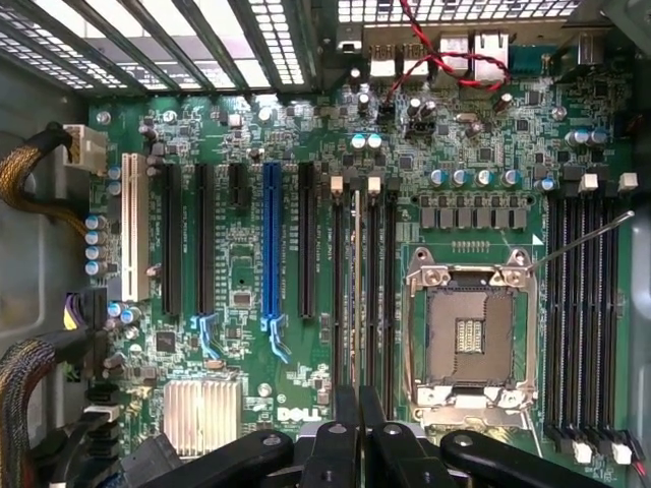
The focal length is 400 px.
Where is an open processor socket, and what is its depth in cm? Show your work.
Position in the image: (469, 336)
Edges: (403, 336), (536, 339)
Span in pixels = sqrt((536 - 403)^2 + (339 - 336)^2) = 133 px
Actual span ≈ 7.7 cm
Depth = focal length * actual span / span in pixels = 400 * 7.7 / 133 = 23.2 cm
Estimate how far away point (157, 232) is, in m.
0.243
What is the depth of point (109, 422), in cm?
24.3
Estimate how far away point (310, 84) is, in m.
0.226
